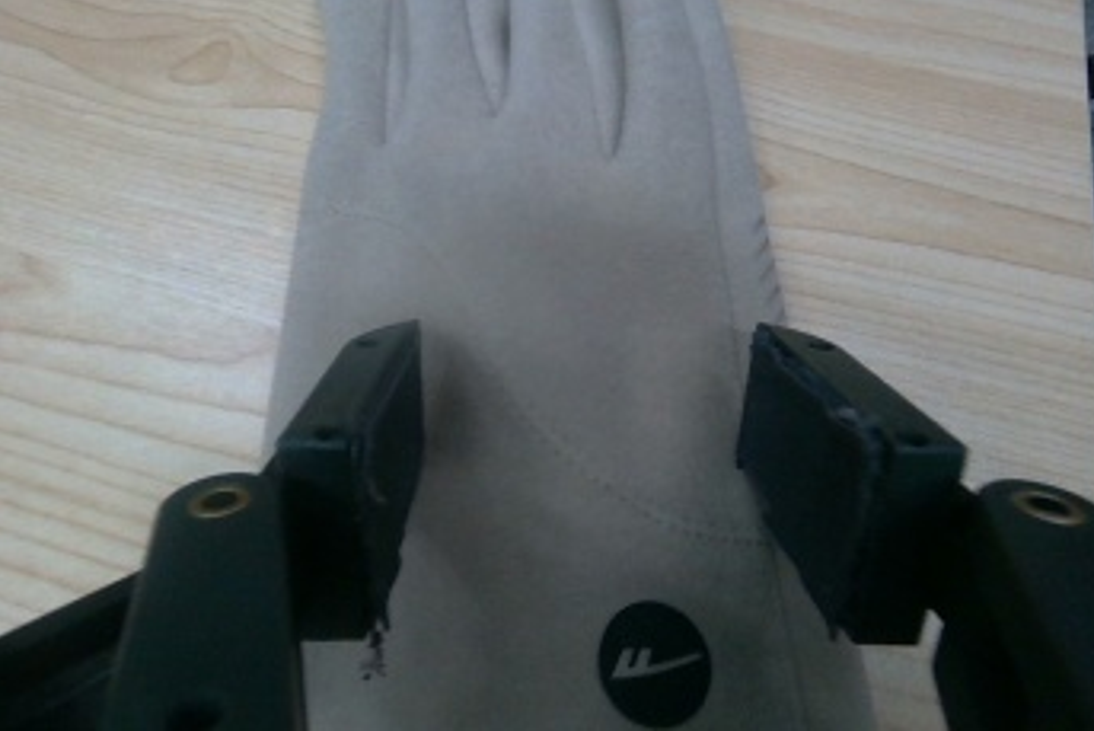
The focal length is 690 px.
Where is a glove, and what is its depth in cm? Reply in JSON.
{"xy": [534, 199], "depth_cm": 10.6}
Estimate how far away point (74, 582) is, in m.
0.106
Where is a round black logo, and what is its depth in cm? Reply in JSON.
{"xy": [655, 655], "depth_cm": 7.9}
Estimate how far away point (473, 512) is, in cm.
8.8
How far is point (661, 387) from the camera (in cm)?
9.4
